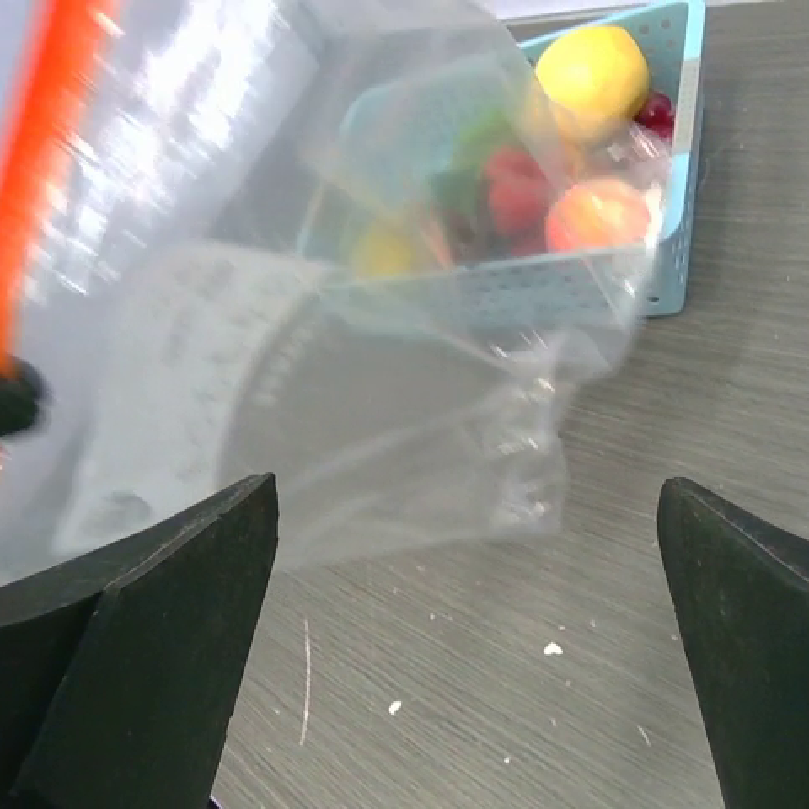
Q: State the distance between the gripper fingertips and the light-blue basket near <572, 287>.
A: 29 cm.
